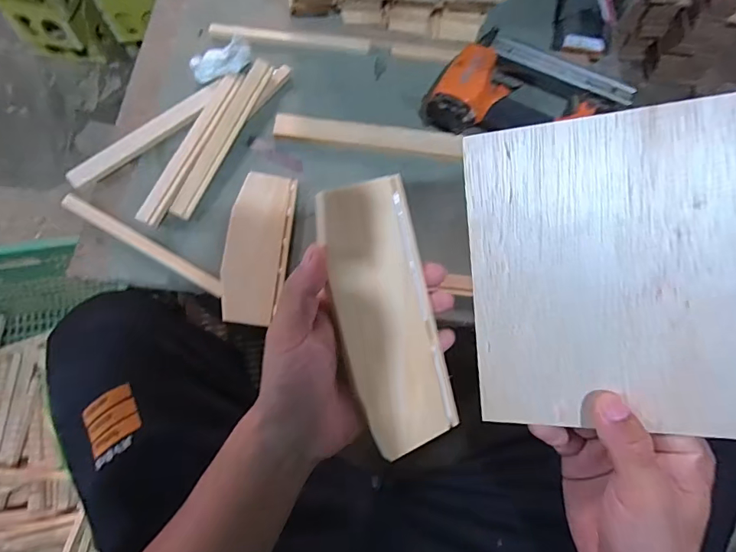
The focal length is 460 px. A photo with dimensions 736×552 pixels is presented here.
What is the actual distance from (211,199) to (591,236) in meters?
0.42

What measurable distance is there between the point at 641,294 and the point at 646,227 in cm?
4.0

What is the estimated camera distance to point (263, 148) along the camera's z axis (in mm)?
573

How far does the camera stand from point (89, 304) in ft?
1.45

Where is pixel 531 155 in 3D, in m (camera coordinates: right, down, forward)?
(0.100, -0.075, 0.288)

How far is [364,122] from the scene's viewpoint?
0.61 metres

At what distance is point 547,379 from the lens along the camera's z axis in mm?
307

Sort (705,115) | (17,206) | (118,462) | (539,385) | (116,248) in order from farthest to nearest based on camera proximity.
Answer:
1. (17,206)
2. (116,248)
3. (118,462)
4. (539,385)
5. (705,115)

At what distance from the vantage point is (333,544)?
0.41m

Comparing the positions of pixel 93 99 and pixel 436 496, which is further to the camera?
pixel 93 99

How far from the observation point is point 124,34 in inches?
41.31

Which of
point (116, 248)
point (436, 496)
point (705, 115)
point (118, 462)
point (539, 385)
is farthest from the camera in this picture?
point (116, 248)

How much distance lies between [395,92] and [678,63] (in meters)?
1.01

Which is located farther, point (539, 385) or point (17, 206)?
point (17, 206)

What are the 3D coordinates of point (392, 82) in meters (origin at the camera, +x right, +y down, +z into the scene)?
(0.032, -0.264, 0.622)

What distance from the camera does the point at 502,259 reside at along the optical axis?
0.996 feet

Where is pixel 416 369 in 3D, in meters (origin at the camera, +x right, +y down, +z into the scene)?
(0.033, 0.064, 0.319)

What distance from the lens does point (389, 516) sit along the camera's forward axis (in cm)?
43.1

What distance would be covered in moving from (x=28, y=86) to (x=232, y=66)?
910 millimetres

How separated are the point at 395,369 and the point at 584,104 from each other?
478 mm

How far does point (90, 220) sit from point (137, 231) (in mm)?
61

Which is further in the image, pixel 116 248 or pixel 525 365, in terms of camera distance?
pixel 116 248

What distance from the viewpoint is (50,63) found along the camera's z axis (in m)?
1.14
